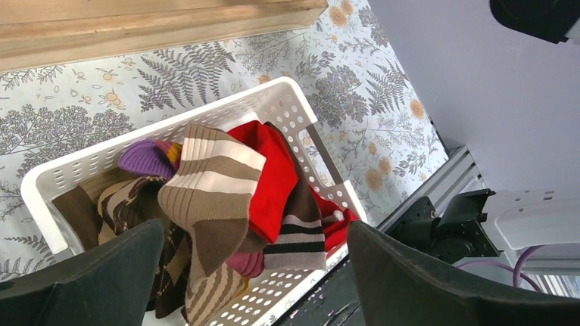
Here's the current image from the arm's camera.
### Splitting the image down the middle and listing items per half, on which half's list, left or right, does the floral cloth at column 21, row 116 not appear?
right

### Turn this picture through a full turn: is the floral cloth at column 21, row 116 then on the left or right of it?
left

